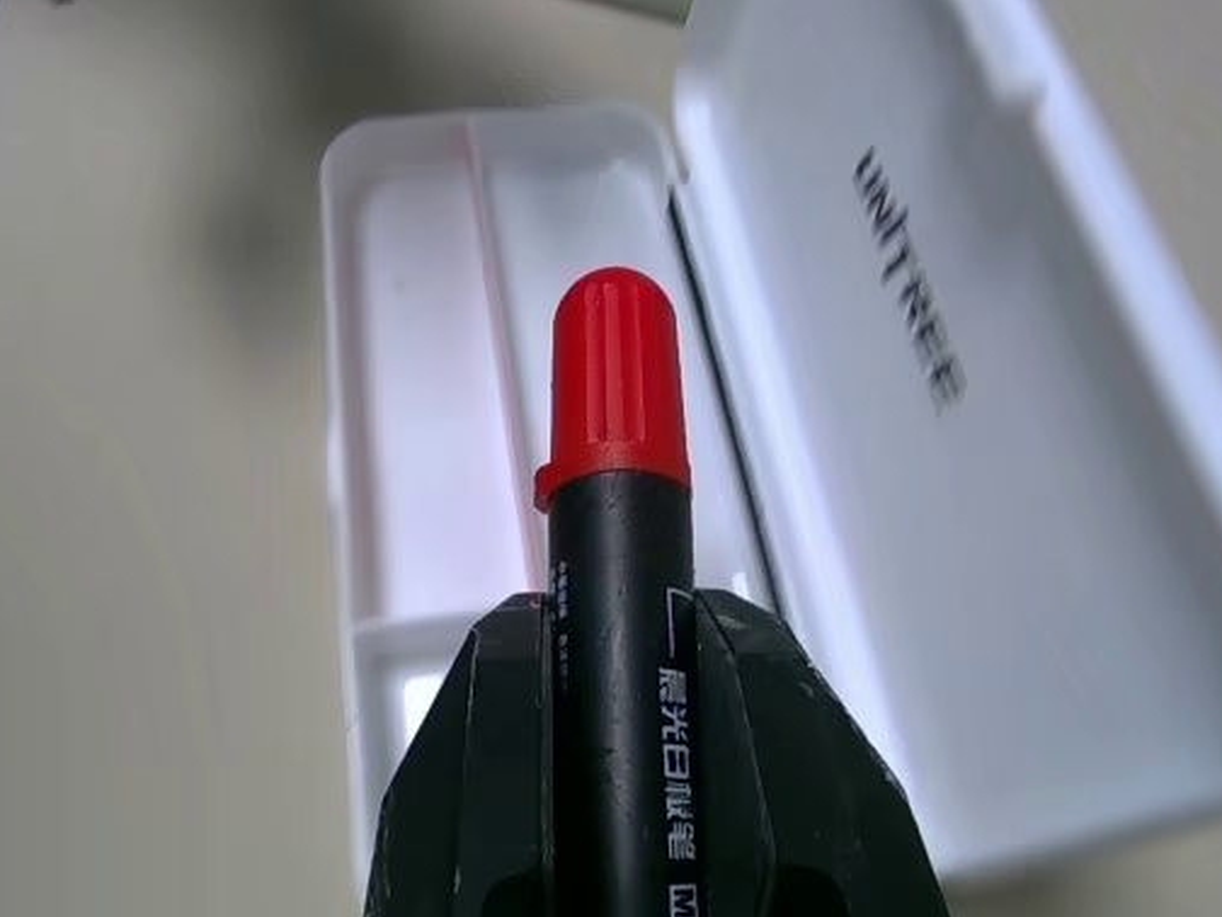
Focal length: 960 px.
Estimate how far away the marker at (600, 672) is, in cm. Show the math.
True span ≈ 1.6 cm
Opposite edges: (550, 675), (693, 669)
Apparent span = √((693 − 550)² + (675 − 669)²) = 143 px
Depth = focal length × true span ÷ apparent span = 960 × 1.6 ÷ 143 = 10.7 cm
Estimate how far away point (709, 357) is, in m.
0.217
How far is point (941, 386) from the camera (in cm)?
14.9
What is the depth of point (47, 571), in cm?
19.9
